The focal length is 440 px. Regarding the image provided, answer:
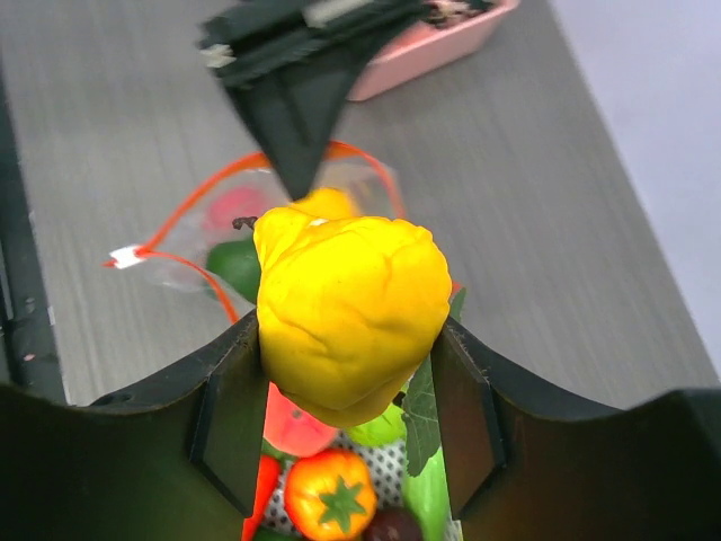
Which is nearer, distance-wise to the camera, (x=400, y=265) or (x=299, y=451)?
(x=400, y=265)

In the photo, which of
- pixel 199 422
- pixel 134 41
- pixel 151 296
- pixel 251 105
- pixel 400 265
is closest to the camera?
pixel 199 422

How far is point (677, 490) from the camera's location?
38mm

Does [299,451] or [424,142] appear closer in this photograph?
[299,451]

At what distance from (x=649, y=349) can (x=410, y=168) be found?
0.362 meters

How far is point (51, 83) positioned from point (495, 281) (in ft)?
1.752

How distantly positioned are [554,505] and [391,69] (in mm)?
497

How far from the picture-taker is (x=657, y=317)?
539mm

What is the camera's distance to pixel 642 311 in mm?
537

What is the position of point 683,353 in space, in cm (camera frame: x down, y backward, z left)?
(10.2, -53.4, -39.3)

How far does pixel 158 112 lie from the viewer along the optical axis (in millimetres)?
483

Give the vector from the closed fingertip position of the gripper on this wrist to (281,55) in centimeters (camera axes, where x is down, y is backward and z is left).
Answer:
(-11.1, -4.2, 3.3)

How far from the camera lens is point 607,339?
1.707 ft

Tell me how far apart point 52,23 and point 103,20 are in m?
0.051

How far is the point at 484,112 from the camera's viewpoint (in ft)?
1.847

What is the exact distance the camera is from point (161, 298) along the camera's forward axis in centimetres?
44.0

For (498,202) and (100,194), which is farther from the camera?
(498,202)

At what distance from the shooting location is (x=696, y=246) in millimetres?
521

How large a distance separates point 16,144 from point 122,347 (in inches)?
9.48

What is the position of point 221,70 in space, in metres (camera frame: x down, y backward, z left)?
(-0.087, -0.192, 0.062)

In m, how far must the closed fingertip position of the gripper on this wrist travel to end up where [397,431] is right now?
0.276

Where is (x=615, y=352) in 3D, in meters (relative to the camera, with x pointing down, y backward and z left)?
(0.097, -0.518, -0.300)

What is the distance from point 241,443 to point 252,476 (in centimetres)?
1.7

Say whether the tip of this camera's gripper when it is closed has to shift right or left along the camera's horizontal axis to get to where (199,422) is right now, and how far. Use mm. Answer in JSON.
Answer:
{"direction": "left", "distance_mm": 26}

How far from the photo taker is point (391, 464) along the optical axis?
43.9 centimetres

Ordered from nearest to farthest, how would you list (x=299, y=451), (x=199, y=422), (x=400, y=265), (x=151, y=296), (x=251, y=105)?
1. (x=199, y=422)
2. (x=400, y=265)
3. (x=251, y=105)
4. (x=299, y=451)
5. (x=151, y=296)

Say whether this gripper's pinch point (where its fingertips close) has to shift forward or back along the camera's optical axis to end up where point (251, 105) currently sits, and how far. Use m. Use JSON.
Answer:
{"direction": "forward", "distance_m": 0.066}
